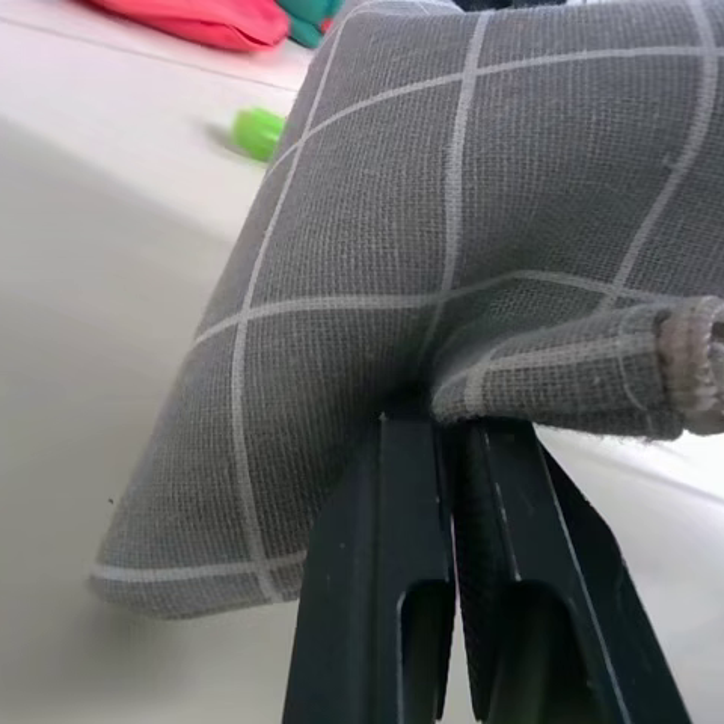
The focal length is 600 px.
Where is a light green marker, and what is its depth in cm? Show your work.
Location: (257, 133)
Edges: (247, 156), (263, 108)
Apparent size = sqrt((263 - 247)^2 + (156 - 108)^2) = 51 px
Physical size ≈ 2.6 cm
Distance from the camera = focal length * physical size / apparent size = 600 * 2.6 / 51 = 30.6 cm
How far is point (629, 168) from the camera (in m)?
0.081
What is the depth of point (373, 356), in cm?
8.4
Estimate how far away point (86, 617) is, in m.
0.106
